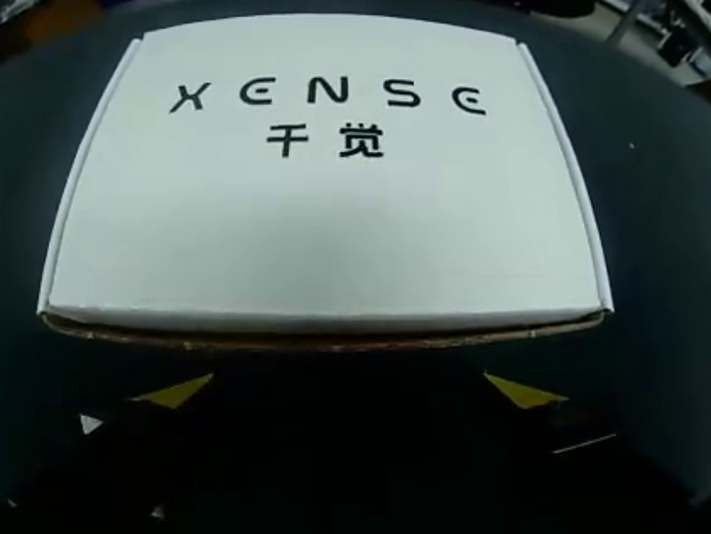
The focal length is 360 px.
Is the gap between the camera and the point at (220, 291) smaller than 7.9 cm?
Nope
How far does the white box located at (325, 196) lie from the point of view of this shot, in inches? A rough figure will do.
Approx. 4 in
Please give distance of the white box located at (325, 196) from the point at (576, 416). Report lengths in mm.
Approx. 95 mm
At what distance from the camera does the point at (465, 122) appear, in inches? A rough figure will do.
Approx. 5 in
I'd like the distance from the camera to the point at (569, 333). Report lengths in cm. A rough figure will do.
Approx. 15 cm
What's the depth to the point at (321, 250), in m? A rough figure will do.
Approx. 0.10 m
